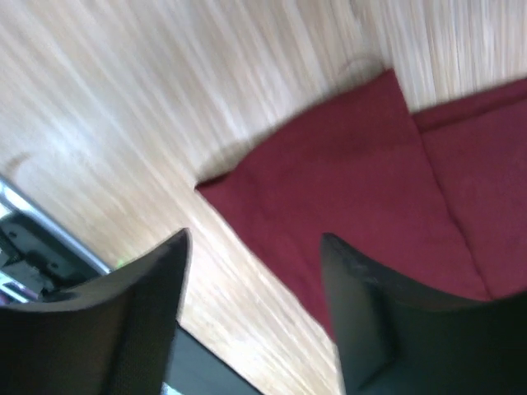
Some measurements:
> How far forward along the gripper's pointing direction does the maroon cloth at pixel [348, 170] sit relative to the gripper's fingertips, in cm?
Roughly 5.5 cm.
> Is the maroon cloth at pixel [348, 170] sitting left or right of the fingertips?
Right.
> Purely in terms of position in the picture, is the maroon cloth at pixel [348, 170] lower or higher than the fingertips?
Higher.
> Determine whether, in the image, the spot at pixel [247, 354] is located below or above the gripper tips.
Below.
